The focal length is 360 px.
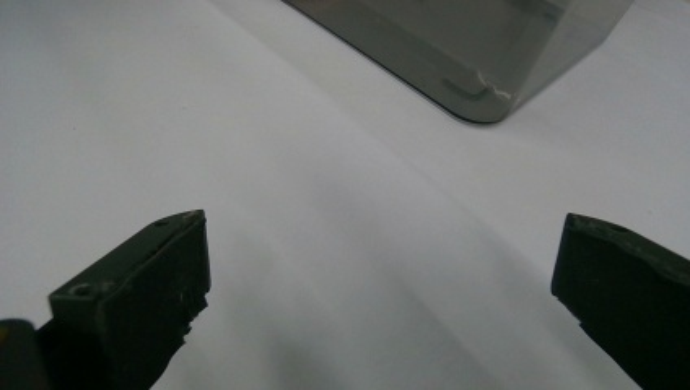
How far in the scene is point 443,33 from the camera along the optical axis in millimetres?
229

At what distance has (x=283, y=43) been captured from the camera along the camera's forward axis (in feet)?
0.70

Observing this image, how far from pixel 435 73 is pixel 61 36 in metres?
0.22

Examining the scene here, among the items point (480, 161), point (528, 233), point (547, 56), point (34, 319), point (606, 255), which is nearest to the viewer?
point (606, 255)

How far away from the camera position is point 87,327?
53mm

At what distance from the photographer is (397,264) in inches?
5.36

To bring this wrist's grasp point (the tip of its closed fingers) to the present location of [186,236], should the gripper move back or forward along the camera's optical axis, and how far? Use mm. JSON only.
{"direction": "back", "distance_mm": 36}

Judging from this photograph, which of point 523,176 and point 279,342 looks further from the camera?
point 523,176

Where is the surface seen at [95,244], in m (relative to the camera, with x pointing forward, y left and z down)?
(0.133, 0.095, 0.019)

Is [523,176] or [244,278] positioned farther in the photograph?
[523,176]

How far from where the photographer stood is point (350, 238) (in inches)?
5.56

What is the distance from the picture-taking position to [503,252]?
142mm

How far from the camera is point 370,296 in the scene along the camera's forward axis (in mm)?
128

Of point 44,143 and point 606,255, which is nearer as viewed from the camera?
point 606,255

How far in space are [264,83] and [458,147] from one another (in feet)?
0.35

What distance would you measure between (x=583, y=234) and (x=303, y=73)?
16.4cm

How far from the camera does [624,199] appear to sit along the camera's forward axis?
162 mm

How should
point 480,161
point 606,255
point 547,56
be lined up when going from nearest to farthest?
point 606,255, point 480,161, point 547,56

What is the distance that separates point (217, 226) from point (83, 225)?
0.170ft

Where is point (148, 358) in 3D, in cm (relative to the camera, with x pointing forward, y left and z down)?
(6.3, 3.5, 3.0)

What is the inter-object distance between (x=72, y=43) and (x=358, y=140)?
17.8 cm

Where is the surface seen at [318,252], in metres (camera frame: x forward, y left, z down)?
(0.137, 0.010, 0.022)

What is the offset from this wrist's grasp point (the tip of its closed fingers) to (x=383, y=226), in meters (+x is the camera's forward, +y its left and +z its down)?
(0.033, -0.007, 0.007)

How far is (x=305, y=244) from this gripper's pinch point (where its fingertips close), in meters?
0.04

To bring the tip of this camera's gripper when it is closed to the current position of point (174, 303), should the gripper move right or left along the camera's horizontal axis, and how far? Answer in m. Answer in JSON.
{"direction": "left", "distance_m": 0.043}

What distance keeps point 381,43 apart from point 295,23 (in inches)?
2.26

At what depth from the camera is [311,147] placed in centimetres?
16.7
